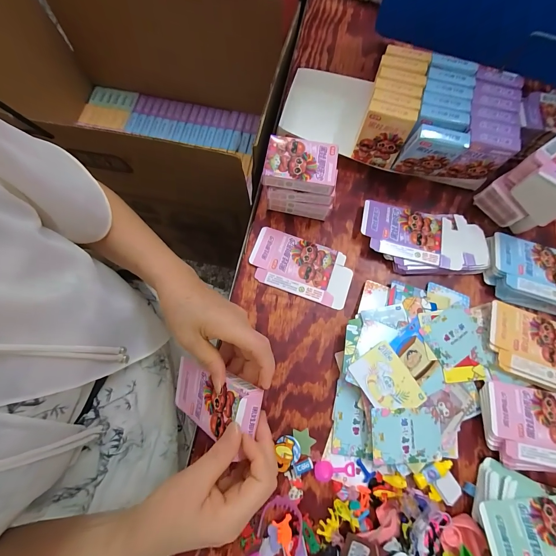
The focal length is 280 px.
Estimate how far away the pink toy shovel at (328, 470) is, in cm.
34.1
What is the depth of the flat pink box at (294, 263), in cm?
41.5
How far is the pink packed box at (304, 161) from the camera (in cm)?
37.2
